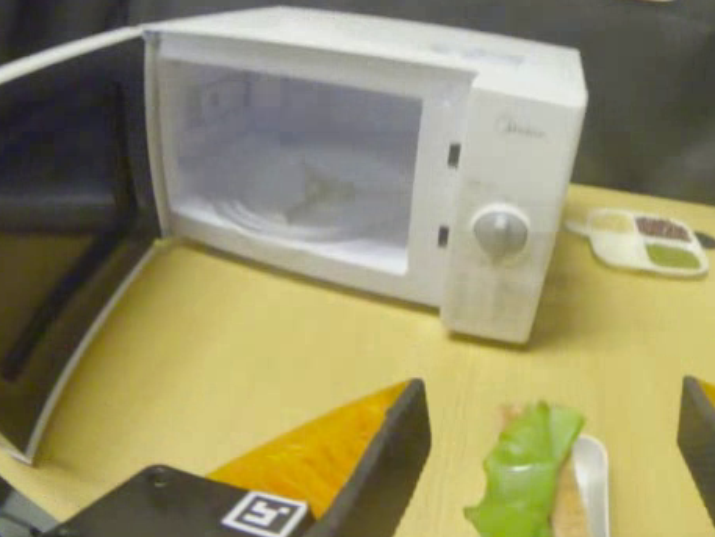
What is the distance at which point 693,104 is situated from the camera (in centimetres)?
58.6

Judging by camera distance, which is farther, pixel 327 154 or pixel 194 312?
pixel 327 154

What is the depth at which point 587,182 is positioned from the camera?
0.726m

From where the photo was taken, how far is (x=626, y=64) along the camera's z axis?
59.2 centimetres

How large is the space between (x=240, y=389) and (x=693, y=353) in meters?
0.424

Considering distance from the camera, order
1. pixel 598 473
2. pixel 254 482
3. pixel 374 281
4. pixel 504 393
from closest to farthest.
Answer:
pixel 254 482 → pixel 598 473 → pixel 504 393 → pixel 374 281

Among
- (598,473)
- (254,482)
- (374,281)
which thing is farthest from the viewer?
(374,281)

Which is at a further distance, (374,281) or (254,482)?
(374,281)

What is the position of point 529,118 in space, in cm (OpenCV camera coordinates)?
(11.2, -11.4, 30.6)

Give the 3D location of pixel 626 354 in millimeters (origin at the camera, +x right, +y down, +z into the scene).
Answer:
(246, 102, 424)

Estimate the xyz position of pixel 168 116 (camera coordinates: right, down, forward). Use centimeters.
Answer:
(-20.5, -15.5, 46.9)

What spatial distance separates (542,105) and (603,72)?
0.439 m

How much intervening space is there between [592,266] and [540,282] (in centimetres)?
20.3

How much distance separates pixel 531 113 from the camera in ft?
0.996

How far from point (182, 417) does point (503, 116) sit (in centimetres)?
35.6

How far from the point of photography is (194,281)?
0.518 metres

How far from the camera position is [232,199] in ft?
1.834

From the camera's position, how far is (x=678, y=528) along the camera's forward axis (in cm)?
25.9

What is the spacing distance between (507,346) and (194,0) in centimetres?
84.2

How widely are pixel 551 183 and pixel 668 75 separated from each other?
0.468 metres

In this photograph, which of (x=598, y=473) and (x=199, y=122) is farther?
(x=199, y=122)

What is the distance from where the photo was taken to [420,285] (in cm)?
47.0

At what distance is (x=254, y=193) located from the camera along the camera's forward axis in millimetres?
566
